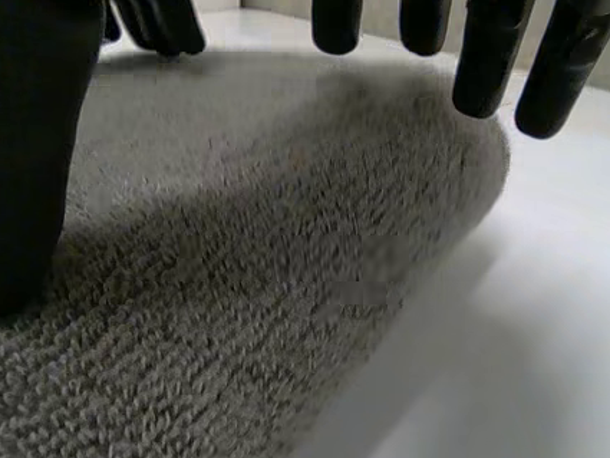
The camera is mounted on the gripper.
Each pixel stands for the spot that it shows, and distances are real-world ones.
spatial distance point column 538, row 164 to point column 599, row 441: 23.6 cm
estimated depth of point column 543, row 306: 24.0 cm
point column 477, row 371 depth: 20.5 cm
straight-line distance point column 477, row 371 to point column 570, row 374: 3.5 cm
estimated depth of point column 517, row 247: 28.0 cm
